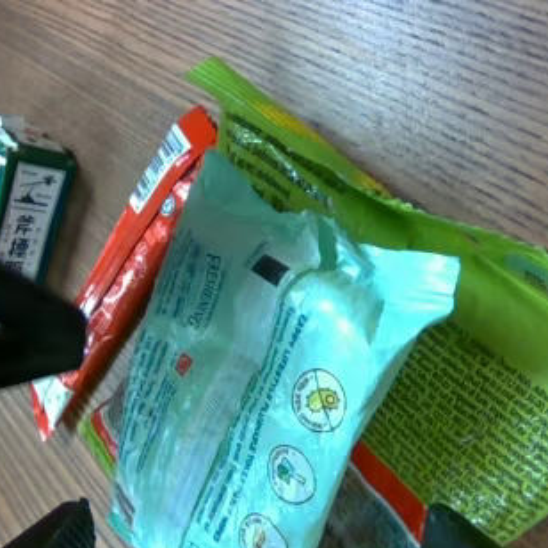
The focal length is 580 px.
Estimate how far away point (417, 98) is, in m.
0.158
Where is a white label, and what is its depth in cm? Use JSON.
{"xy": [173, 148], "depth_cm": 20.8}
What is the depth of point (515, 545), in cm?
14.5
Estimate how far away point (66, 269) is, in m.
0.261
